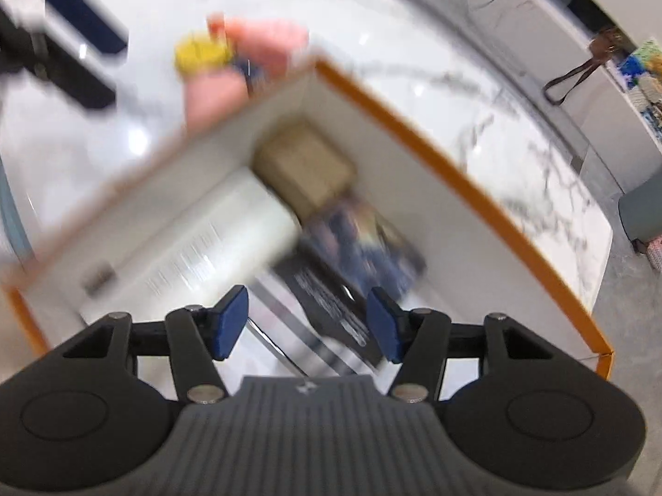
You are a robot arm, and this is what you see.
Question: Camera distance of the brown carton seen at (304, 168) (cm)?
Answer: 21.9cm.

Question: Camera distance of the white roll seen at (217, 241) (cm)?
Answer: 21.8cm.

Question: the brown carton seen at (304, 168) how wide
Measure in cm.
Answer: 6.0cm.

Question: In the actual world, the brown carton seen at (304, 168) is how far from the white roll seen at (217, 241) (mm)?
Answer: 73mm.

